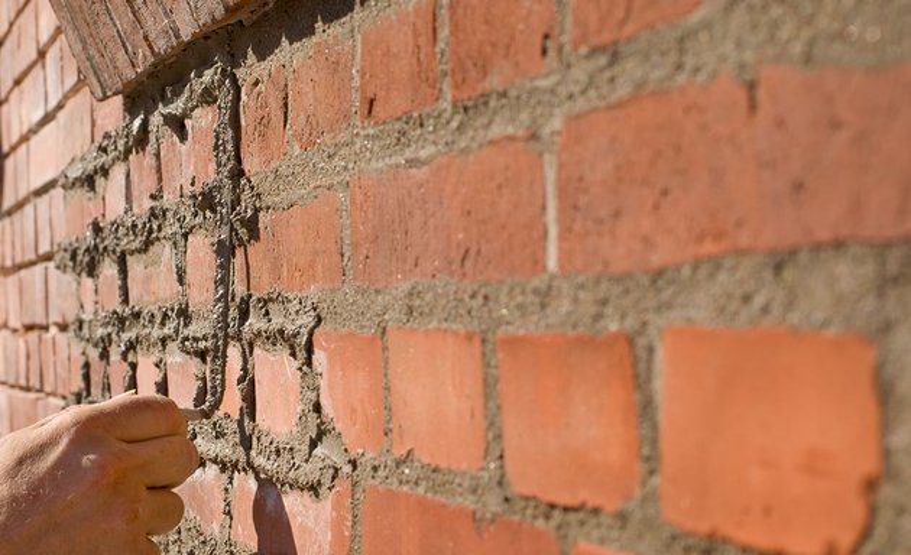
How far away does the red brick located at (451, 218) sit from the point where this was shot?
It's about 37.2 inches away.
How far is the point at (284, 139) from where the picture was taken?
44.6 inches, roughly.
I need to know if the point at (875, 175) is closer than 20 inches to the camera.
No
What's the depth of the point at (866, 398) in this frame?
29.0 inches, roughly.
